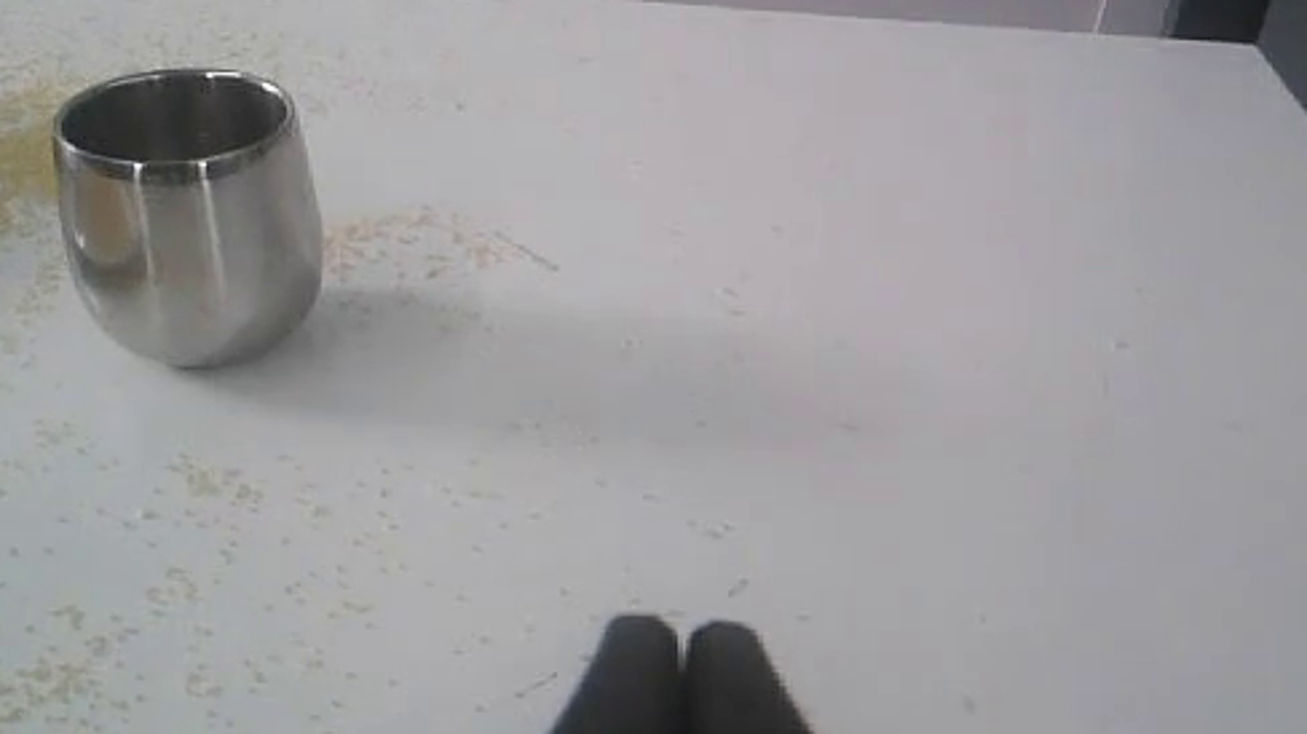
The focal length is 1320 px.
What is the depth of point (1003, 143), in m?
0.590
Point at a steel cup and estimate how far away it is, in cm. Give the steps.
Position in the image: (191, 215)
Edge pixels: (169, 71), (211, 368)
Span in the image = √((211 - 169)² + (368 - 71)²) = 300 px
Actual span ≈ 9.6 cm
Distance = focal length × actual span / span in the image = 1320 × 9.6 / 300 = 42.2 cm
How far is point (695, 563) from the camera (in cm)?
37.0
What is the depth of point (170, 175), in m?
0.384
